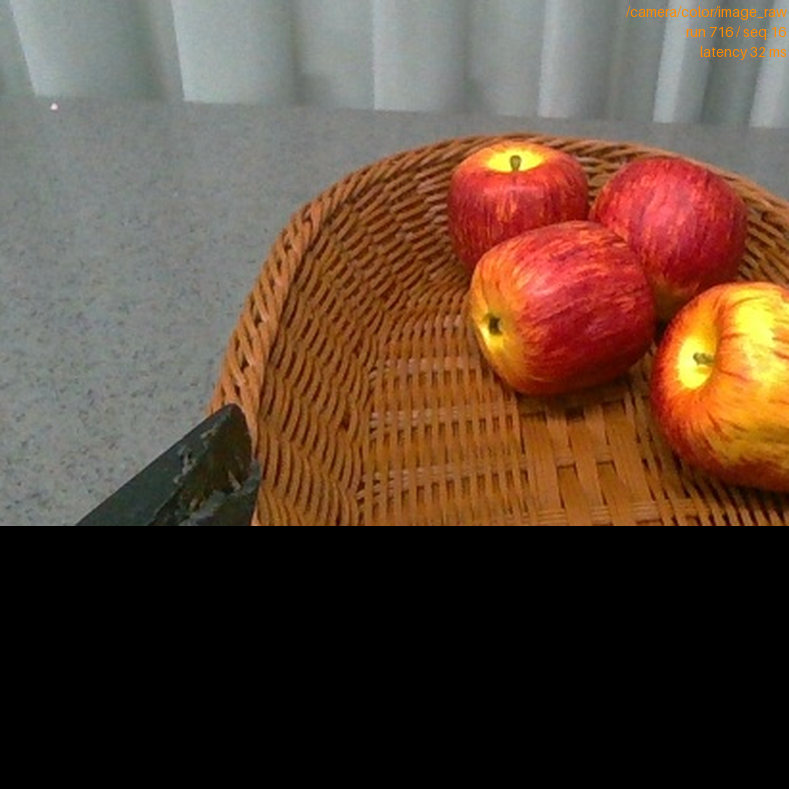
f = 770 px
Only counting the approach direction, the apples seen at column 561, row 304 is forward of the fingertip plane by 5.9 inches.
